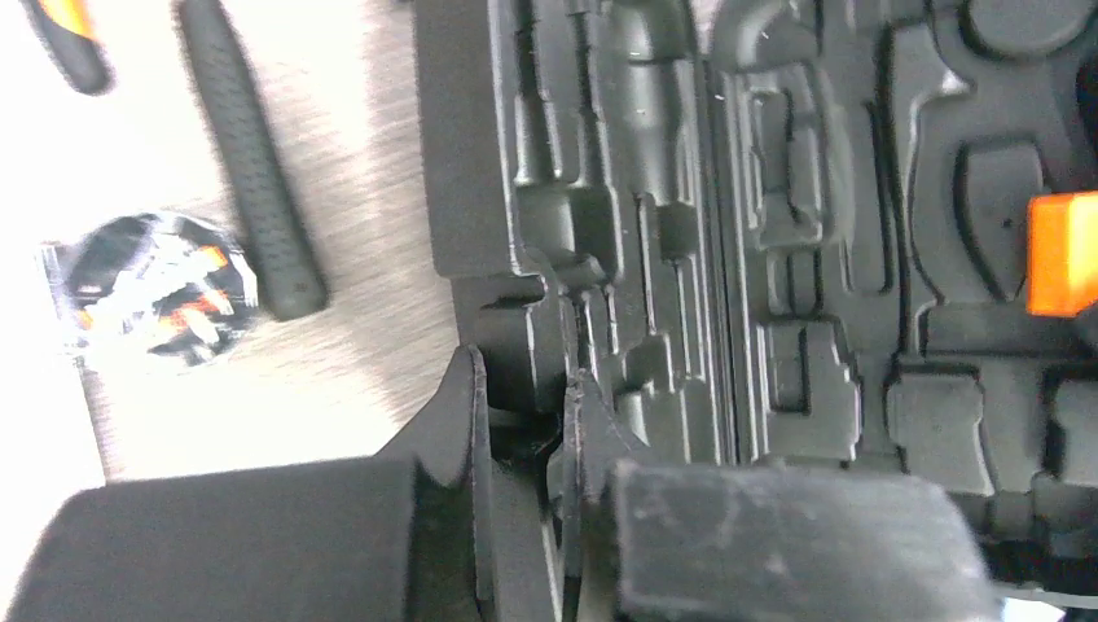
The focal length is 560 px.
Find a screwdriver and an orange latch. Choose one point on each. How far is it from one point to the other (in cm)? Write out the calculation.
Screwdriver: pixel (93, 74), depth ≈ 17.4 cm
Orange latch: pixel (1062, 279), depth ≈ 17.5 cm
Offset across the image ≈ 31.2 cm
Depth offset = 17.5 - 17.4 = 0.1 cm
Total distance = sqrt(offset across the image^2 + depth offset^2) = sqrt(31.2^2 + 0.1^2) = 31.2 cm
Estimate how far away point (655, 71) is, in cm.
19.9
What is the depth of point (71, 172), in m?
0.178
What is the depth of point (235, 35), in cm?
18.3
